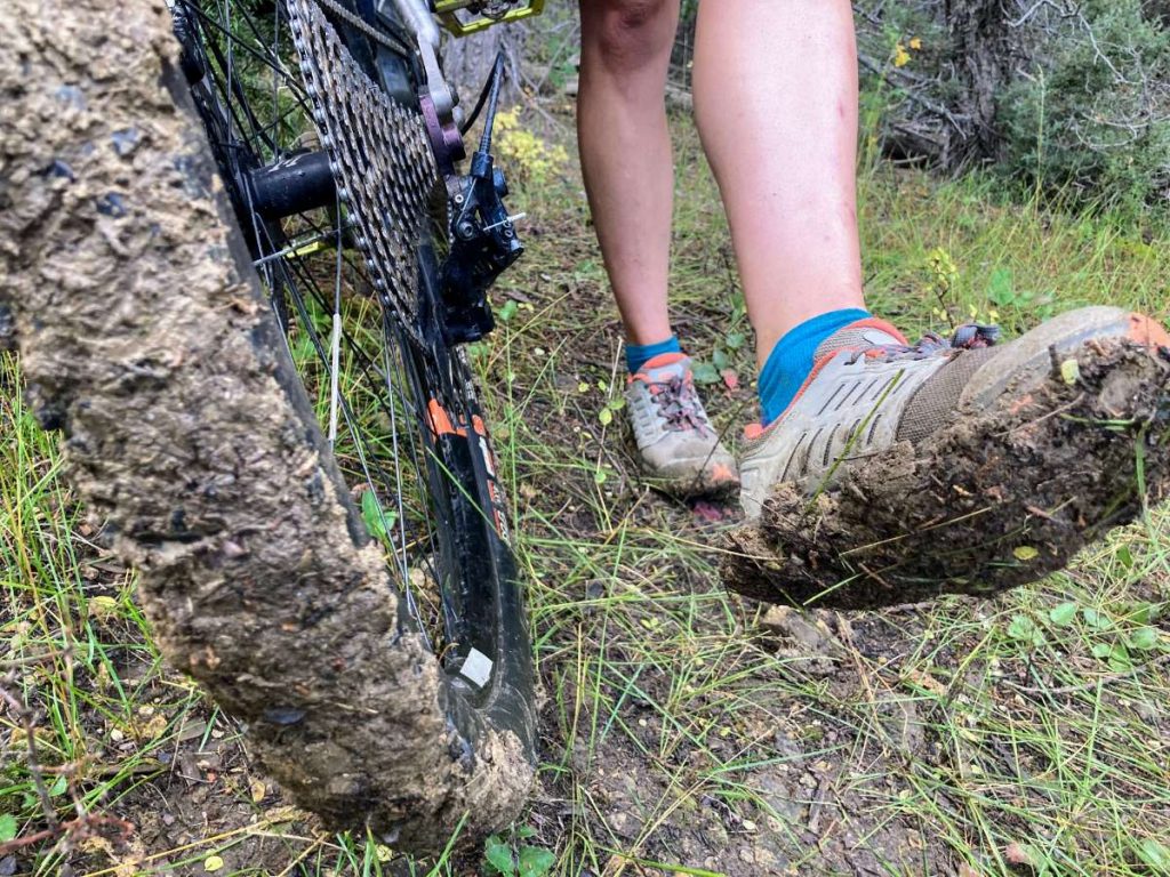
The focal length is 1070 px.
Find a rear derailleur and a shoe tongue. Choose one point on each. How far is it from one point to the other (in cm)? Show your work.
Rear derailleur: pixel (478, 235), depth ≈ 67.2 cm
Shoe tongue: pixel (860, 337), depth ≈ 68.2 cm
Offset in the image plane ≈ 25.2 cm
Depth offset = 68.2 - 67.2 = 1.0 cm
Distance = √(offset in the image plane² + depth offset²) = √(25.2² + 1.0²) = 25.2 cm
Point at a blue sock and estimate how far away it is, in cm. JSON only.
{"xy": [796, 359], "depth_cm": 71.0}
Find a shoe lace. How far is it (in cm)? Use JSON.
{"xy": [934, 344], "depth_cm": 66.4}
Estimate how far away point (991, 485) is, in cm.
54.3
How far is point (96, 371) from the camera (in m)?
0.39
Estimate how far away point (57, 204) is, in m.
0.38
